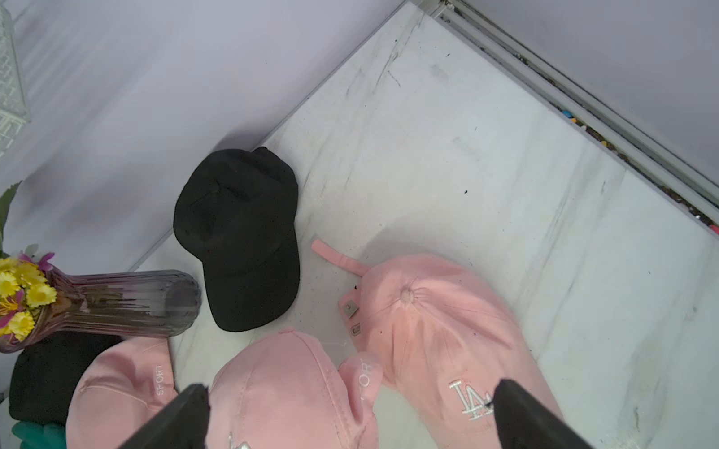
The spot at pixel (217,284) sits 48 centimetres from the camera.
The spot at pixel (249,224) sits 42 centimetres from the camera.
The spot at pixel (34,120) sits 34 centimetres from the camera.
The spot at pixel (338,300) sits 43 centimetres from the camera.
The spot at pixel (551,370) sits 34 centimetres from the camera.
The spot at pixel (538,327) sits 35 centimetres from the camera.
